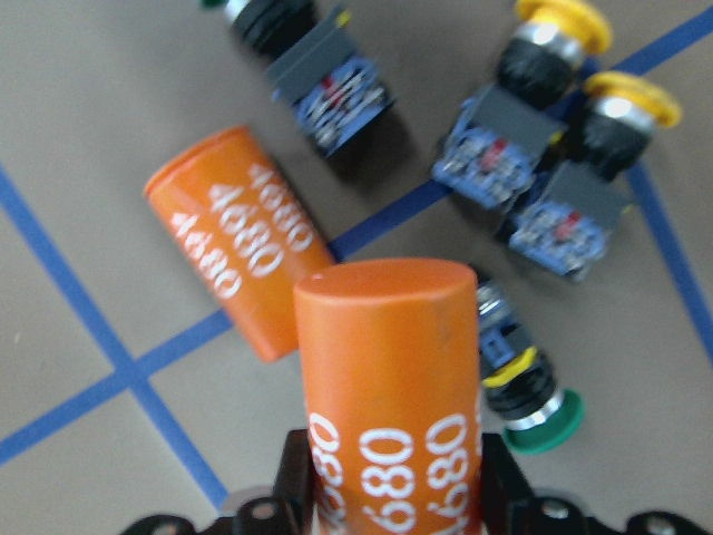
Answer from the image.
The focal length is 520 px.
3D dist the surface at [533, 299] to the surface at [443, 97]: 9.8 centimeters
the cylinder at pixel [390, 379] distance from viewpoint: 11.2 centimeters
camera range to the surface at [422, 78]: 21.4 centimeters
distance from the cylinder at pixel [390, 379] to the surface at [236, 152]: 10.7 centimeters
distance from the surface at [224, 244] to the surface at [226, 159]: 2.9 centimeters
